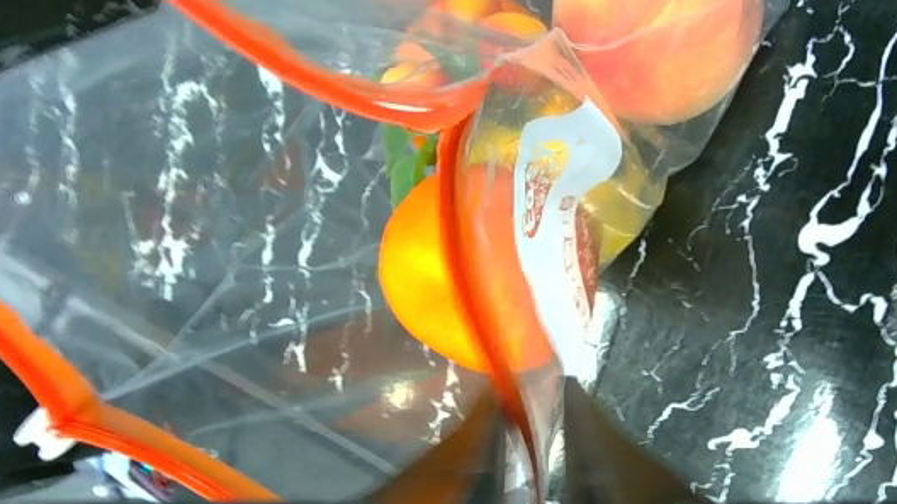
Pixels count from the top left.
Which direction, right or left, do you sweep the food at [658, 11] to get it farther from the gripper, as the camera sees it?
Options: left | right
right
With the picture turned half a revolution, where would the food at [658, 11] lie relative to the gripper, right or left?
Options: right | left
left
